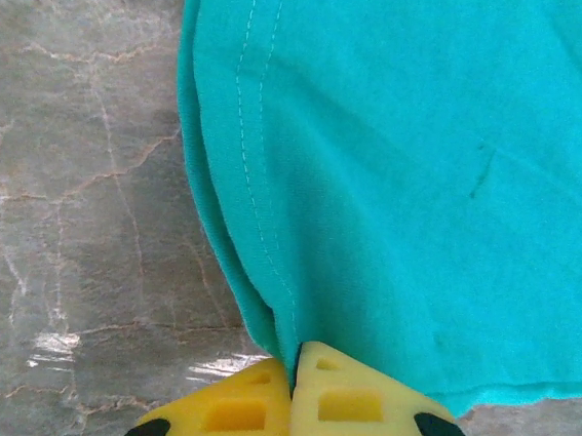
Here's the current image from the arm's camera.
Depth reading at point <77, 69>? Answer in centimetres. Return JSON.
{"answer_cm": 9}

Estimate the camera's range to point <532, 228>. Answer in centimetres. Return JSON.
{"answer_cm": 13}

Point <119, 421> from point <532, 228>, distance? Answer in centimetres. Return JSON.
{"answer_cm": 13}

